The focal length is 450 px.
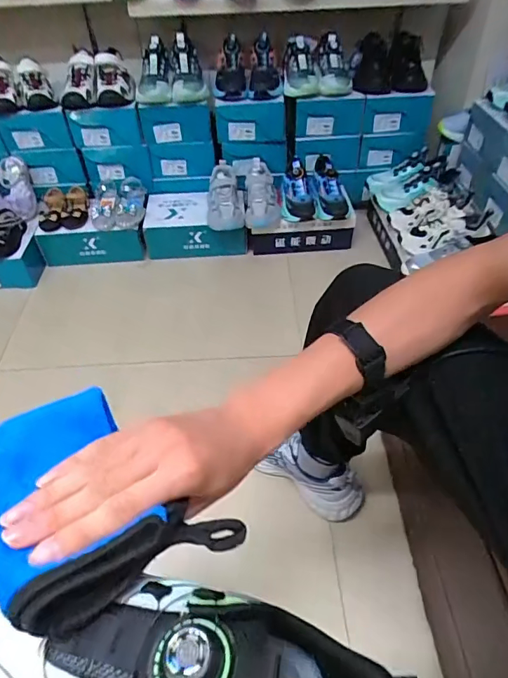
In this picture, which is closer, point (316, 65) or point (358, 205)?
point (316, 65)

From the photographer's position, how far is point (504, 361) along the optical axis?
0.433 meters

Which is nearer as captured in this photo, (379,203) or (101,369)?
(101,369)

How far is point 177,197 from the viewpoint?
1.544 meters

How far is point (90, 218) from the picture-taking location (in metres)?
1.424

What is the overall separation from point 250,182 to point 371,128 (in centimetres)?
40.6

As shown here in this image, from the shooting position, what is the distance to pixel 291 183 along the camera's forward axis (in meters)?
1.394

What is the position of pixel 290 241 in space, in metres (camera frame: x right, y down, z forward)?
(0.119, -0.315, 1.452)

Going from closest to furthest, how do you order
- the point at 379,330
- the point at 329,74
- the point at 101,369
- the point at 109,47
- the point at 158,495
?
the point at 158,495 < the point at 379,330 < the point at 101,369 < the point at 329,74 < the point at 109,47

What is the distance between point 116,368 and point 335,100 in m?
1.012

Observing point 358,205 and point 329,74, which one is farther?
point 358,205

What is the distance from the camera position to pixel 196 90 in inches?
53.41

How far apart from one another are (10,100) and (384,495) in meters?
1.539

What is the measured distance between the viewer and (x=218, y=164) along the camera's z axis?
57.79 inches

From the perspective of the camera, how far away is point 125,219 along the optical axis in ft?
4.578

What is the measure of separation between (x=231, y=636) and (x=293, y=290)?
1.451 metres

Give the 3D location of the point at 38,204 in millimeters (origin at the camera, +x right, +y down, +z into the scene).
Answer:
(-716, -448, 1502)

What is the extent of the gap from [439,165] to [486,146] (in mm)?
133

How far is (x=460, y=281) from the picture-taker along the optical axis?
0.388m

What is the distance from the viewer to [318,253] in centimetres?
149.3

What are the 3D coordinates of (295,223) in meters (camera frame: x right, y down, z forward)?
(0.128, -0.354, 1.382)

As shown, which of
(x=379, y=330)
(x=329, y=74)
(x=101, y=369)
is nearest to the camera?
(x=379, y=330)

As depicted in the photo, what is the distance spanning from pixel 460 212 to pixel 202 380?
2.633ft
